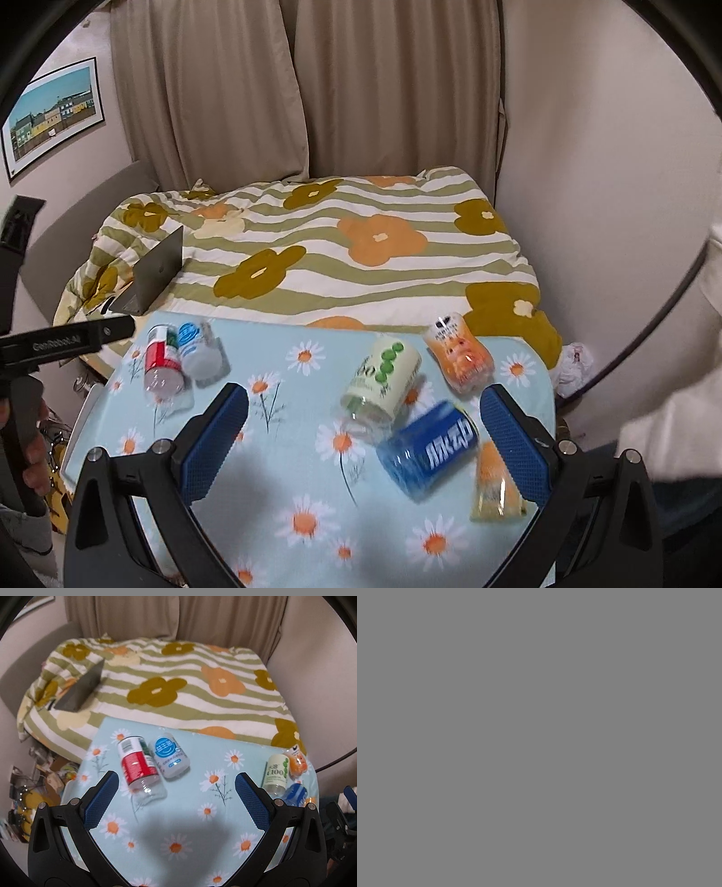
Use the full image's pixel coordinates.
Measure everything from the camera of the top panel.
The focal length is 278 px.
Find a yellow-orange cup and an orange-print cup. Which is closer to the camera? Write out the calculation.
Yellow-orange cup: pixel (493, 484), depth ≈ 19.4 cm
Orange-print cup: pixel (458, 356), depth ≈ 29.6 cm
Compare the depths: 19.4 < 29.6
Answer: yellow-orange cup
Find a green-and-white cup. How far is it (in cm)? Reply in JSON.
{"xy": [384, 378], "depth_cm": 27.7}
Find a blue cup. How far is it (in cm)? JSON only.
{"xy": [429, 452], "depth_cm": 21.9}
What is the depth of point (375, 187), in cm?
116.1
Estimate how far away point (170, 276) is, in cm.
85.6
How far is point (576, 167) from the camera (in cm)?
56.7
